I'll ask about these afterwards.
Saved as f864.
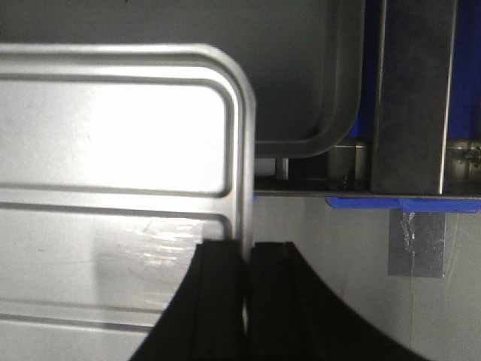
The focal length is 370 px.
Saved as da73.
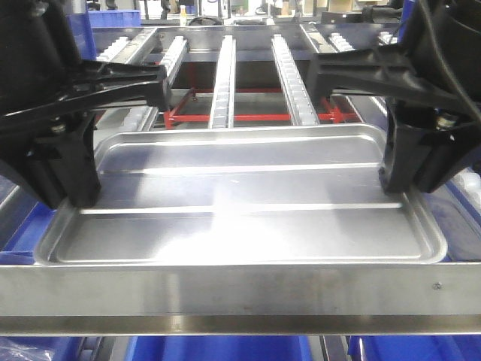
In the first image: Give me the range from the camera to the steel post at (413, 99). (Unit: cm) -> About 22.5 cm
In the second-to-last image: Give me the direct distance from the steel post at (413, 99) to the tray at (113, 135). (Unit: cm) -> About 17.9 cm
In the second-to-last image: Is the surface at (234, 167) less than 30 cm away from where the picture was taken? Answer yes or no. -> Yes
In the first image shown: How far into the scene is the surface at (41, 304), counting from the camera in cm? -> About 14.7 cm
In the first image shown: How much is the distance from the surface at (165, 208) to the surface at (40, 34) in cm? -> About 18.8 cm
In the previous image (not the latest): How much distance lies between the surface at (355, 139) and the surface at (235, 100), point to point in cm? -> About 14.6 cm
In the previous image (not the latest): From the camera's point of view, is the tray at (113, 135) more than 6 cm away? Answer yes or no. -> Yes
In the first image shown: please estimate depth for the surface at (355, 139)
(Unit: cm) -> About 24.7 cm
